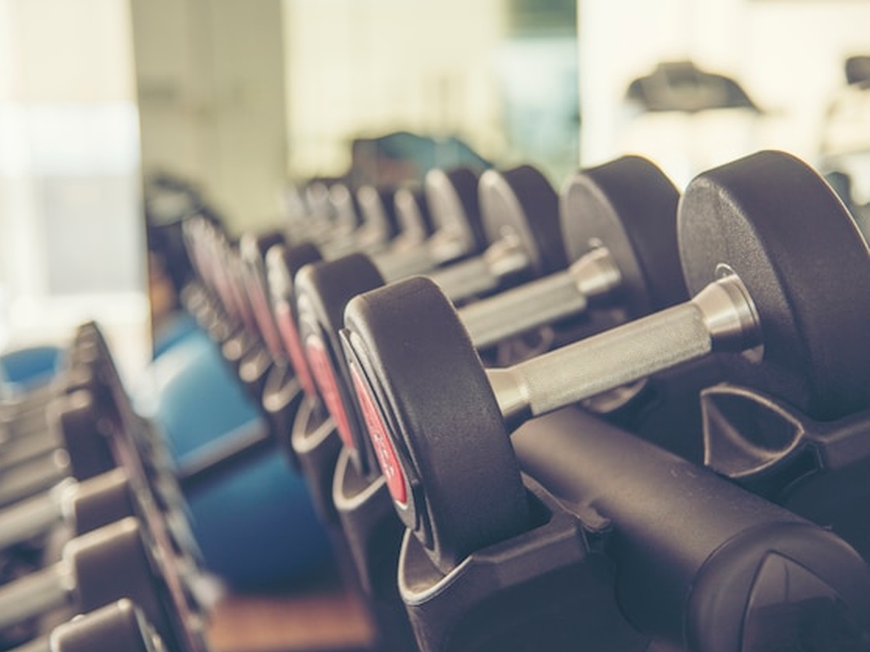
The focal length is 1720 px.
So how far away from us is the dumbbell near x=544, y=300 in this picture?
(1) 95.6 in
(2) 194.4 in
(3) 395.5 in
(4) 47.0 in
(4)
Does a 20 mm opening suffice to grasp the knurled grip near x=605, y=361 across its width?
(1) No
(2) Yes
(1)
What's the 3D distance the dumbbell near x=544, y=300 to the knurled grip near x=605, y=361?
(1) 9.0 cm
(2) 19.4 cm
(2)
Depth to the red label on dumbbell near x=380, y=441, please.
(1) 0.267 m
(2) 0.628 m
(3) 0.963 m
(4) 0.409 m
(3)
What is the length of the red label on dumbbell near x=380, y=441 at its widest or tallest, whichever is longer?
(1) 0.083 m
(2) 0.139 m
(1)
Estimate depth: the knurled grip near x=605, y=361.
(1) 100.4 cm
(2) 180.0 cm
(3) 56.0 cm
(1)
